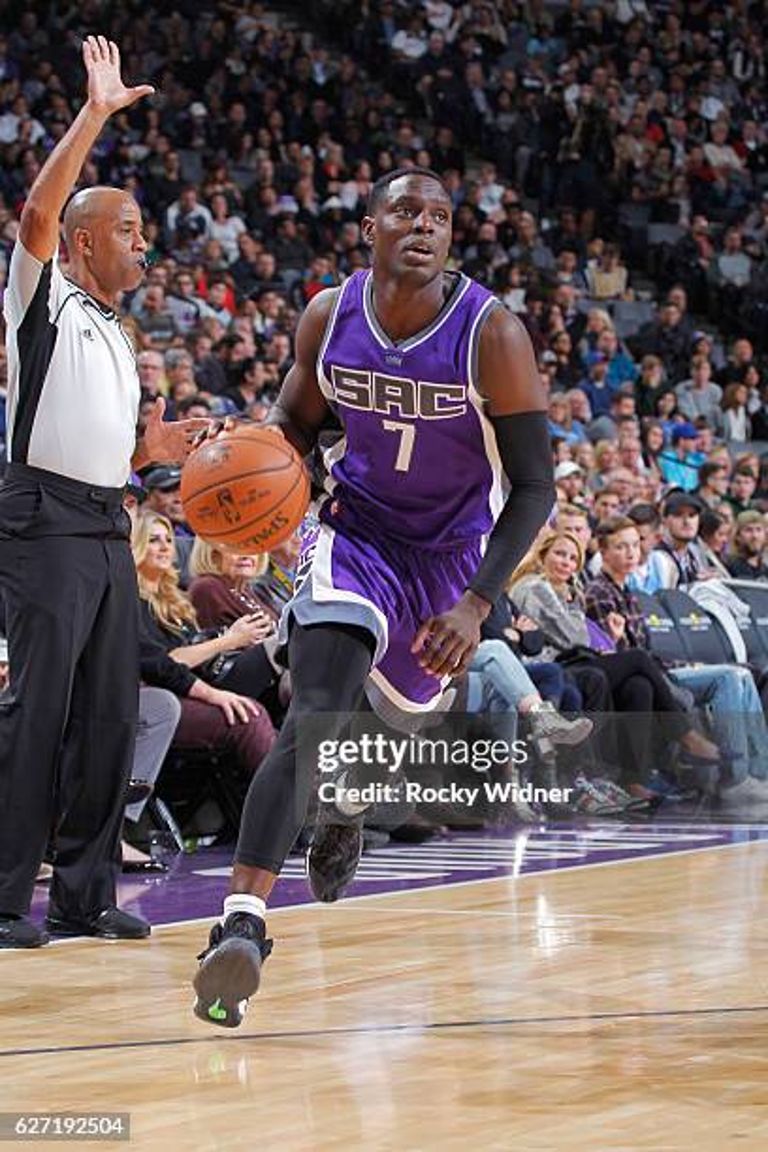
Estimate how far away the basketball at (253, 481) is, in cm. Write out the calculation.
Edges: (179, 491), (310, 490)
Real span ≈ 29.4 cm
Span in the image = √((310 - 179)² + (491 - 490)²) = 131 px
Focal length ≈ 1960 px
Distance from the camera = focal length · real span / span in the image = 1960 · 29.4 / 131 = 439.9 cm
